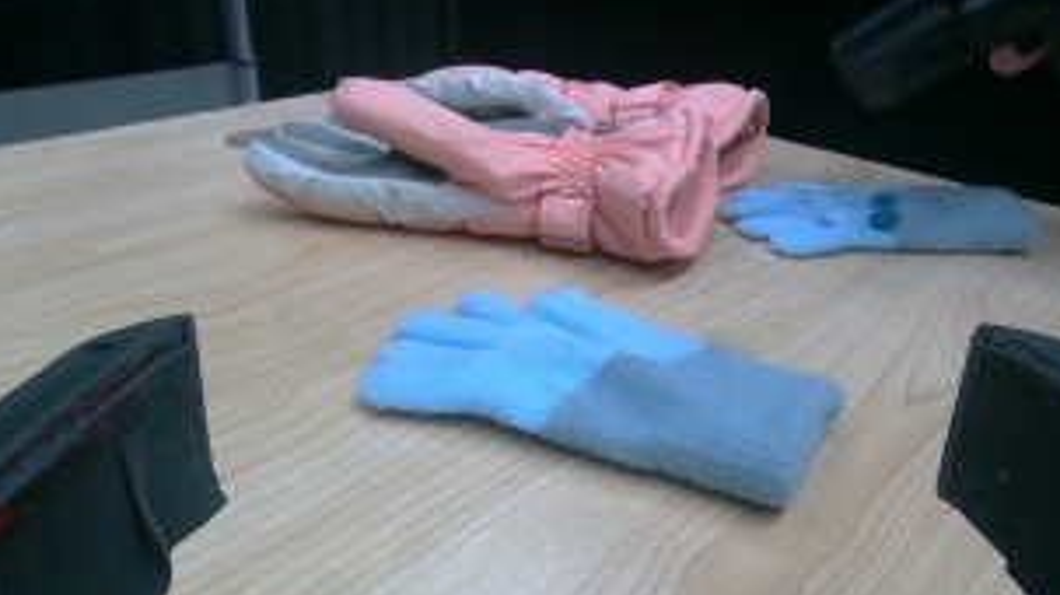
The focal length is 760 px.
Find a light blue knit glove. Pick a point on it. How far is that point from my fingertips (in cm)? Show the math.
Where the fingertips would meet: pixel (568, 373), depth ≈ 11.4 cm
Light blue knit glove: pixel (820, 218), depth ≈ 34.9 cm
Forward = object depth - fingertip depth = 34.9 - 11.4 = 23.5 cm
Right of the fingertips ≈ 13.6 cm
Down from the fingertips ≈ -5.6 cm
Straight-line distance = sqrt(forward^2 + right^2 + down^2) = sqrt(23.5^2 + 13.6^2 + (-5.6)^2) = 27.7 cm
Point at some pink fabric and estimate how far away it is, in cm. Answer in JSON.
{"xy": [610, 190], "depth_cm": 29.8}
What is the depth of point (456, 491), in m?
0.195
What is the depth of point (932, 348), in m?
0.264
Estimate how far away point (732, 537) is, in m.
0.183
